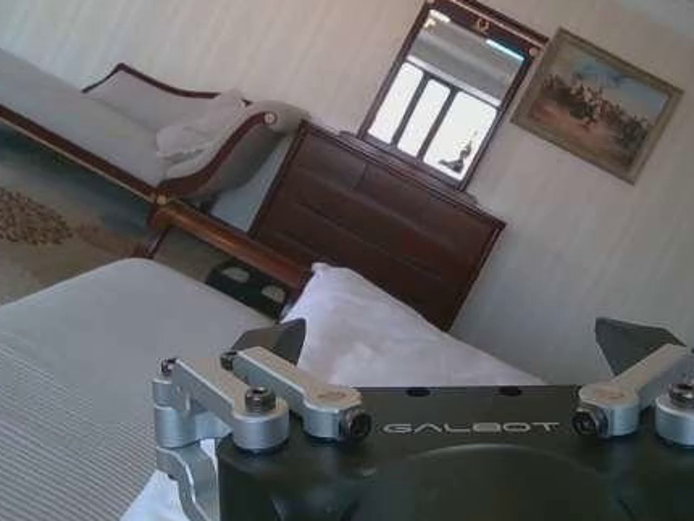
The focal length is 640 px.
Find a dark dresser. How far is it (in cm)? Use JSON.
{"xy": [344, 205], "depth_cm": 323.9}
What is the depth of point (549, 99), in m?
3.66
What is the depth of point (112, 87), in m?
3.57
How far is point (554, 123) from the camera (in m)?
3.66
